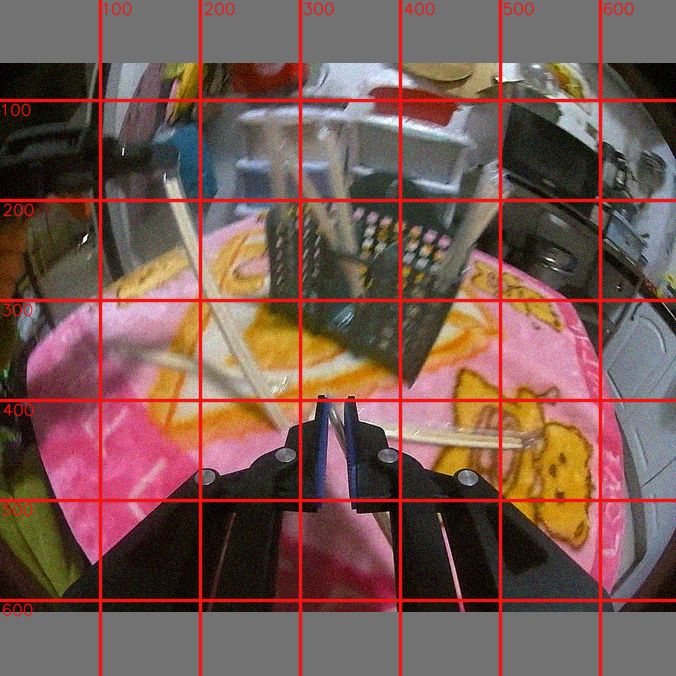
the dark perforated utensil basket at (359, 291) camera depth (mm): 207
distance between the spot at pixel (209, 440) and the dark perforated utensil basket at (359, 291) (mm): 165
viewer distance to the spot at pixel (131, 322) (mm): 246
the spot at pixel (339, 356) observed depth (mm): 242
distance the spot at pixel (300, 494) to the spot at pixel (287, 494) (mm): 4
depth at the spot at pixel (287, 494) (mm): 63
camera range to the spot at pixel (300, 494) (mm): 64
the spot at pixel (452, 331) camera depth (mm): 282
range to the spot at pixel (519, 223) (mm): 908
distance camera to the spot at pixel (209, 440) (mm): 165
